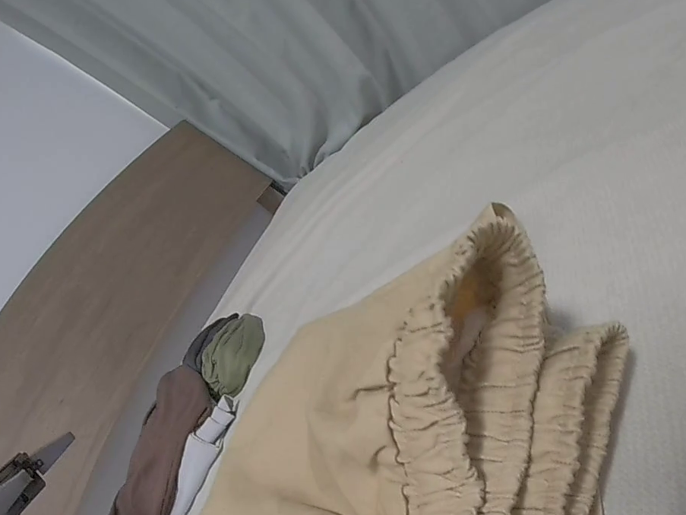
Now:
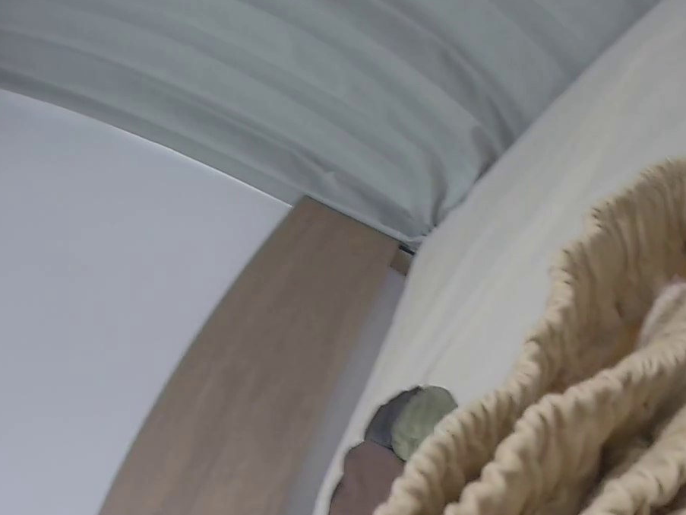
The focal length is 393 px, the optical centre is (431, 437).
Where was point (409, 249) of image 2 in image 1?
[281, 189]
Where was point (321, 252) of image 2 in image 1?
[189, 180]
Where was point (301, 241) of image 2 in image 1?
[170, 166]
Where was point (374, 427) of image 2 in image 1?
[191, 352]
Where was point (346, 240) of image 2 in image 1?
[218, 172]
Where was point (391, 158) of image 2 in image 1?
[277, 95]
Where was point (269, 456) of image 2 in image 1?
[103, 383]
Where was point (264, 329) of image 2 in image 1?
[115, 252]
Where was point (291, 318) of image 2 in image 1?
[144, 244]
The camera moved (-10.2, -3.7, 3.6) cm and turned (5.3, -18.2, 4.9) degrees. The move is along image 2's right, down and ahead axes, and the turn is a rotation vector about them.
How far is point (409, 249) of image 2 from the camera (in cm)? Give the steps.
Match in image 1: (281, 189)
Lens distortion: too large to triangulate
Estimated depth ≈ 135.0 cm
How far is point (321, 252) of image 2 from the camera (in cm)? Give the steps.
Match in image 1: (189, 180)
Lens distortion: too large to triangulate
Estimated depth ≈ 118.9 cm
